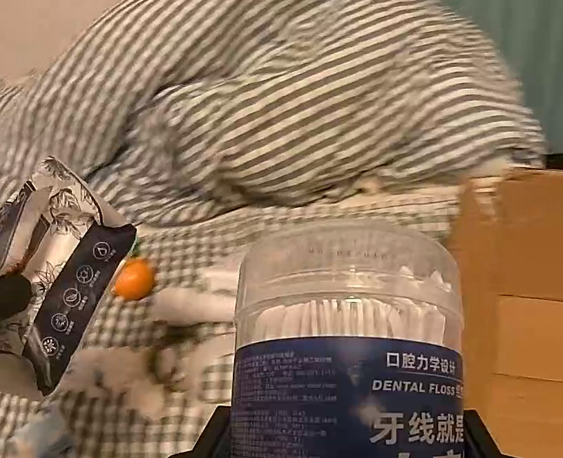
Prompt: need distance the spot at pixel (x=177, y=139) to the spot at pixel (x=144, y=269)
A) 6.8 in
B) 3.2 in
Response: A

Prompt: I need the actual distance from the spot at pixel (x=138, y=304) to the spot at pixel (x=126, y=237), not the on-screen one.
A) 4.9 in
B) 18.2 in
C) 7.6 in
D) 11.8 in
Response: D

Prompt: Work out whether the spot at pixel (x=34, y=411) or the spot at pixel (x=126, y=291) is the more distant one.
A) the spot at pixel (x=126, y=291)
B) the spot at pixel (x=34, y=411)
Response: A

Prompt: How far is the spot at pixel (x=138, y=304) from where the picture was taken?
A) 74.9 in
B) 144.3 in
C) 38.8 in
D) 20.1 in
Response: D

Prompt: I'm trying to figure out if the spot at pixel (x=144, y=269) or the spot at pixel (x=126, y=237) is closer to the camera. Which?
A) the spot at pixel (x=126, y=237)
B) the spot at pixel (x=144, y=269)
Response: A

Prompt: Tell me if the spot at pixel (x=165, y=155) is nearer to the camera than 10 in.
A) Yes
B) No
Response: B

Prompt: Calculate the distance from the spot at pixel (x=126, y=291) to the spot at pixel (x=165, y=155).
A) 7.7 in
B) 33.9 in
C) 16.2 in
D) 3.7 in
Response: A

